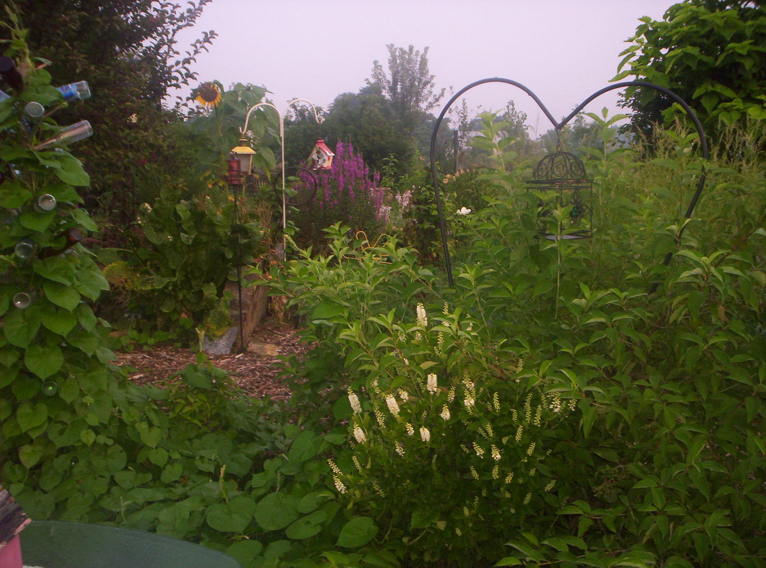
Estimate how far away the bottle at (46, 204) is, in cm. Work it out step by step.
Edge pixels: (34, 203), (57, 203)
Physical span ≈ 9.0 cm
Span in pixels = 57 − 34 = 23 px
Focal length ≈ 820 px
Depth = focal length × physical span / span in pixels = 820 × 9.0 / 23 = 320.9 cm
